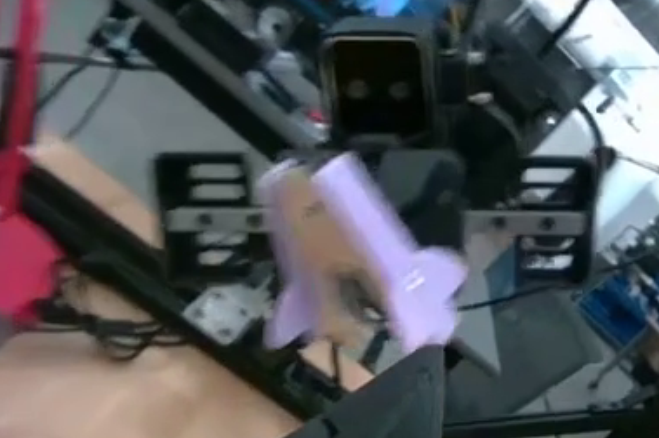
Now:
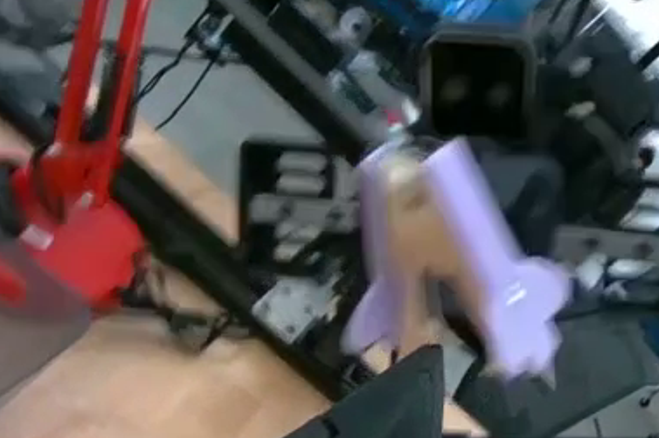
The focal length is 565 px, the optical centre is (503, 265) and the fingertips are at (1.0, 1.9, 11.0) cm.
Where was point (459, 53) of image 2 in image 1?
[362, 50]
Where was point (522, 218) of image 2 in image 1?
[427, 208]
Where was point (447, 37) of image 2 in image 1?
[348, 35]
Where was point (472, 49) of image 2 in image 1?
[373, 46]
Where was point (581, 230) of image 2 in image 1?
[487, 213]
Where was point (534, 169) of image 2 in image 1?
[436, 161]
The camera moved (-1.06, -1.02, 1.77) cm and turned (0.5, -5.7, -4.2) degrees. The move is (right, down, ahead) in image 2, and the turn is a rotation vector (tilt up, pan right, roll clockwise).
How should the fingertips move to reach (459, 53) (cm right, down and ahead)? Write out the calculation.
Same point in image 1: (362, 50)
Lens distortion: small, but the shift is too small to rely on once the turn is undone
Estimated depth: about 21.8 cm
Right of the camera = (x - centre x) * depth / focal length = (459 - 503) * 21.8 / 565 = -1.7 cm
Down from the camera = (y - centre y) * depth / focal length = (53 - 265) * 21.8 / 565 = -8.2 cm
From the fingertips = (right, down, depth) - fingertips = (-1.7, -8.2, 21.8) - (1.0, 1.9, 11.0) = (-2.7, -10.1, 10.8) cm
Between the fingers? no
